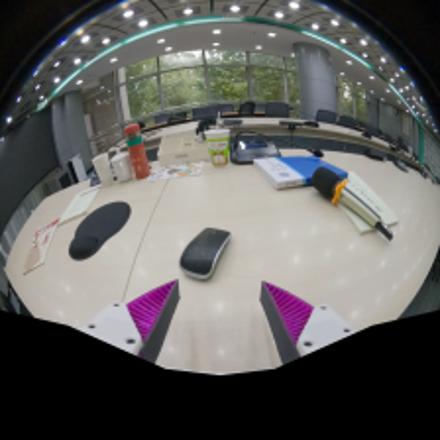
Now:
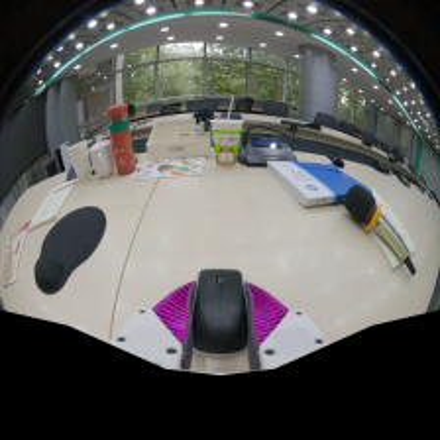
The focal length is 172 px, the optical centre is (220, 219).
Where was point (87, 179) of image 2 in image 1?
[110, 184]
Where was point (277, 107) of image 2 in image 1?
[279, 107]
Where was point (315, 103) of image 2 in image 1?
[315, 100]
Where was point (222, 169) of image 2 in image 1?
[217, 169]
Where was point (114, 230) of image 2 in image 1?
[137, 214]
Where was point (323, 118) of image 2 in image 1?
[323, 115]
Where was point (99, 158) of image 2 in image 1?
[120, 166]
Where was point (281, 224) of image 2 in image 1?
[255, 202]
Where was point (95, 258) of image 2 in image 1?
[123, 231]
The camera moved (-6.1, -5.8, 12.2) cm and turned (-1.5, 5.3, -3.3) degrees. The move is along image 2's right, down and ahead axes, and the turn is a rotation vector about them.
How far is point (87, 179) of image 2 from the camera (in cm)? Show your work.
Same point in image 1: (110, 184)
Lens distortion: too large to triangulate
Depth: about 44.6 cm
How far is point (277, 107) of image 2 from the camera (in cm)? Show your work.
Same point in image 1: (279, 107)
Lens distortion: too large to triangulate
Depth: about 245.1 cm
